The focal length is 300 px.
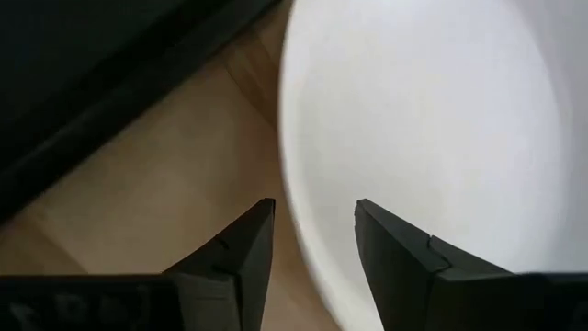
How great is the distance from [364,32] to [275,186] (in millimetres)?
82

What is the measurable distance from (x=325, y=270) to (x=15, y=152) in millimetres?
115

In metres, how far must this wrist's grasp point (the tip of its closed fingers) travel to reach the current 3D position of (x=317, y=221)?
0.021

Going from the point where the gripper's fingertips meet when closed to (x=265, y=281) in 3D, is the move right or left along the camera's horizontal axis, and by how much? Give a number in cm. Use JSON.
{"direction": "left", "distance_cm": 1.8}

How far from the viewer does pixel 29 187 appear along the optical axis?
0.258ft

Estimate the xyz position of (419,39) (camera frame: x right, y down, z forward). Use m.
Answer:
(0.066, -0.064, 0.153)

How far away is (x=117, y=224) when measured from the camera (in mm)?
100

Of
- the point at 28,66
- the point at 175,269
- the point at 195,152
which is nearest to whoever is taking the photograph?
the point at 175,269

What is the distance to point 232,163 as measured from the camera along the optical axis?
117mm

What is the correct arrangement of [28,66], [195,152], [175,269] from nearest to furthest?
[175,269] < [28,66] < [195,152]

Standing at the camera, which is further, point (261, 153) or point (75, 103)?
point (261, 153)

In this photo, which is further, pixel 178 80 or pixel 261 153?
pixel 261 153

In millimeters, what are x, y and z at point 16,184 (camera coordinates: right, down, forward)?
(-72, 5, 77)

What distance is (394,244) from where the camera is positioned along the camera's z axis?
72 mm

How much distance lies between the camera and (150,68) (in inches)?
3.59

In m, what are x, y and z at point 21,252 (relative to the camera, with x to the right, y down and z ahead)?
(-0.081, 0.027, 0.089)

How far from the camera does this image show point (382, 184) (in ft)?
0.472

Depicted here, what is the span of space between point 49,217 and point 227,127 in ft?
0.210

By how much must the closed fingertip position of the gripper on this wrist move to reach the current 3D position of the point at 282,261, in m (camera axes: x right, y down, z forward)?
(-0.014, 0.023, 0.018)

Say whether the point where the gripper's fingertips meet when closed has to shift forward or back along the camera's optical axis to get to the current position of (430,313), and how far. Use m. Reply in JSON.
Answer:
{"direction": "back", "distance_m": 0.050}

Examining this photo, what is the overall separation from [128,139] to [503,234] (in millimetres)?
209

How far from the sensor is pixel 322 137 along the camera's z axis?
0.129 m

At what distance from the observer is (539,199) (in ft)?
0.647

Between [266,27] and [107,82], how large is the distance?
65 mm

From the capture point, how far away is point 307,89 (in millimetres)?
125

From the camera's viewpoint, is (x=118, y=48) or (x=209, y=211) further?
(x=209, y=211)

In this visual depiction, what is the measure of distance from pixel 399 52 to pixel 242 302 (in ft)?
0.441
